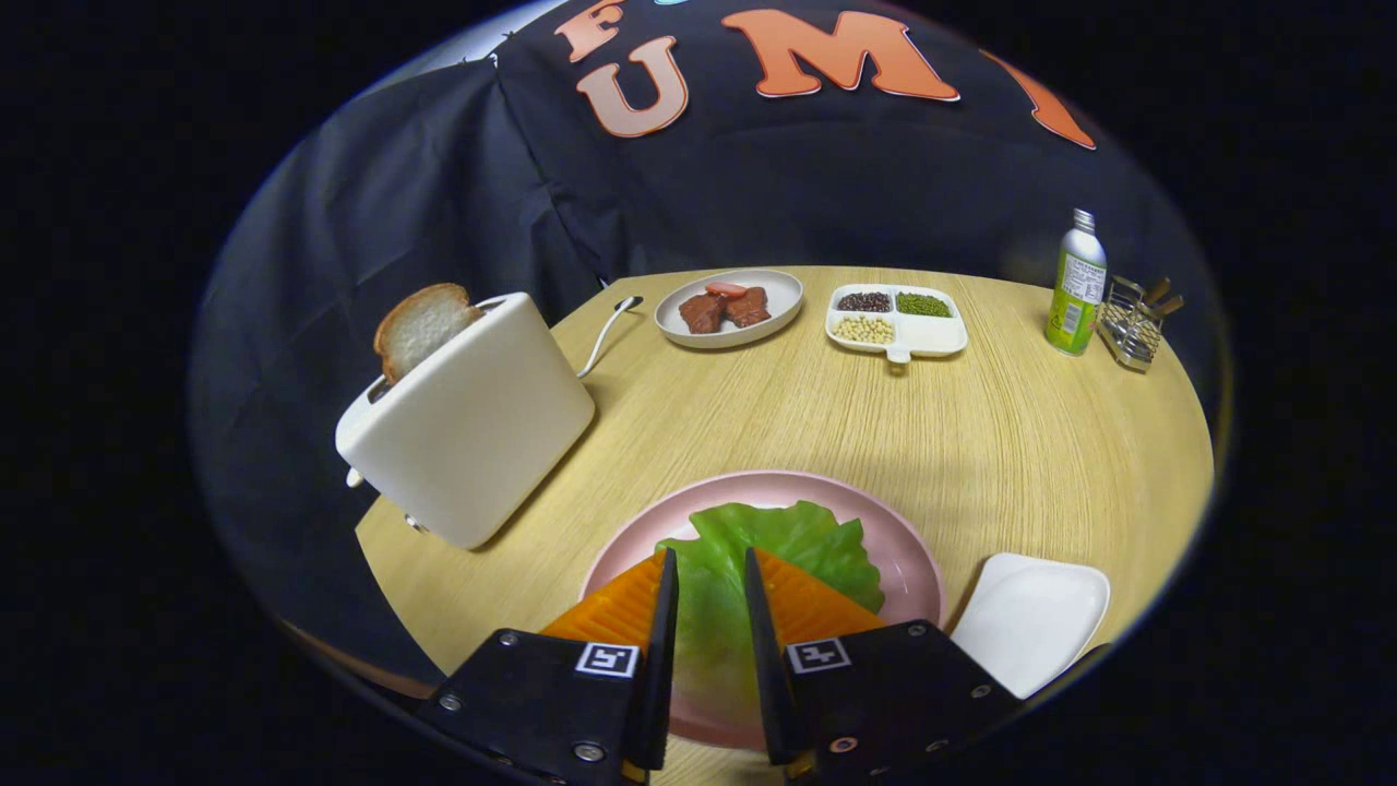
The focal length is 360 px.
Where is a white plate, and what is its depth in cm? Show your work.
Position in the image: (783, 285)
Edges: (657, 324), (803, 293)
Span in pixels = sqrt((803 - 657)**2 + (324 - 293)**2) = 149 px
Real span ~ 20.9 cm
Depth = focal length * real span / span in pixels = 360 * 20.9 / 149 = 50.5 cm
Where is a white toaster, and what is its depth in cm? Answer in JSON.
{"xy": [453, 438], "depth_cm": 22.1}
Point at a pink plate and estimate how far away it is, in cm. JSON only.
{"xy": [768, 489], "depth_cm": 22.8}
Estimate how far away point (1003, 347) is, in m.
0.29
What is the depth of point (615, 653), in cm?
6.2
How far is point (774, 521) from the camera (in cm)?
18.1
